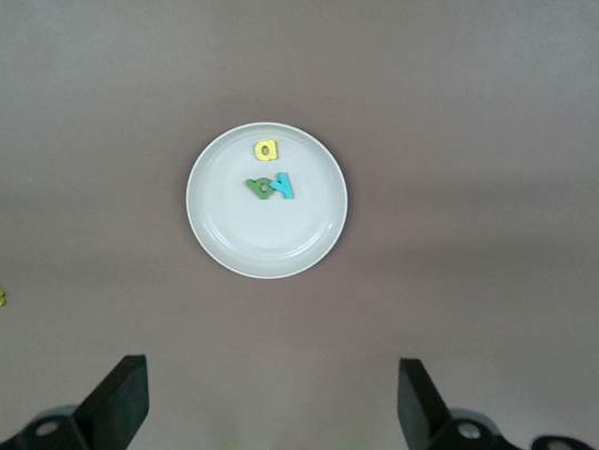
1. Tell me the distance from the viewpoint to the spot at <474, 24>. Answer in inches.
19.2 in
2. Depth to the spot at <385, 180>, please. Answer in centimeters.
54.2 cm
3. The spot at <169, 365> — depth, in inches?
24.6 in
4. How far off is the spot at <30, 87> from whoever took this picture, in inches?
20.1 in
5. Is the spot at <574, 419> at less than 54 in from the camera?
yes
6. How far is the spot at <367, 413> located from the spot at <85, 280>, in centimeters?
45.0 cm
